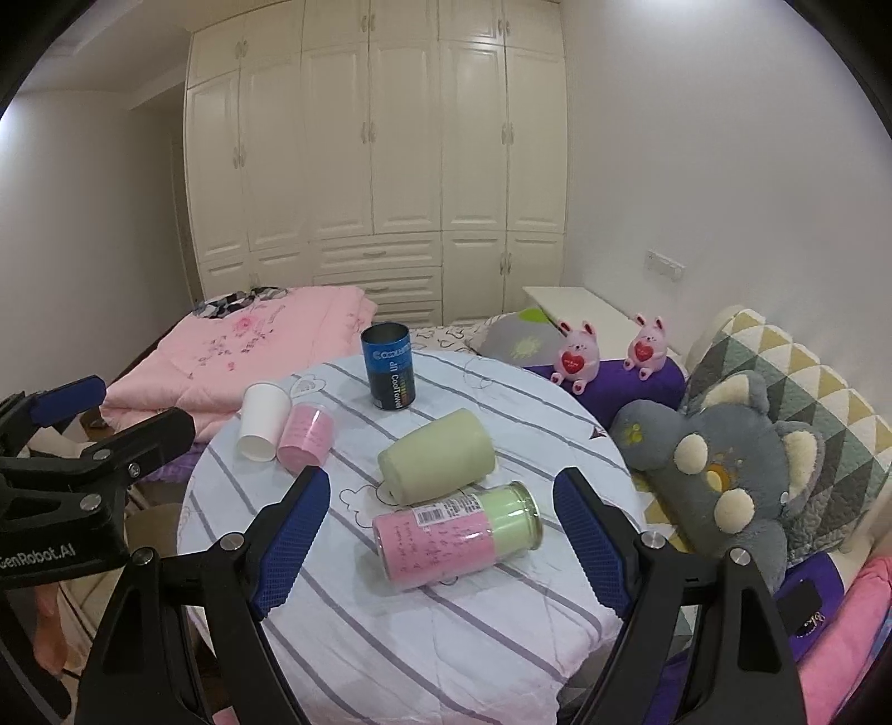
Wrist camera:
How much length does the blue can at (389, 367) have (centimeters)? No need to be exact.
I'd say 12 cm.
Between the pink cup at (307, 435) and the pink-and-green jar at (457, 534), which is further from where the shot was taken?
That's the pink cup.
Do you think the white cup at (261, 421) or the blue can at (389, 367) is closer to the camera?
It looks like the white cup is nearer.
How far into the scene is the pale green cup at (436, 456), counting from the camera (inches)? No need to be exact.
Looks like 13 in.
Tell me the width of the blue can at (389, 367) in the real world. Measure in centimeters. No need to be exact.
Roughly 6 cm.
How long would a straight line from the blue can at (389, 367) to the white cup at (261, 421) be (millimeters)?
Estimated: 176 mm.
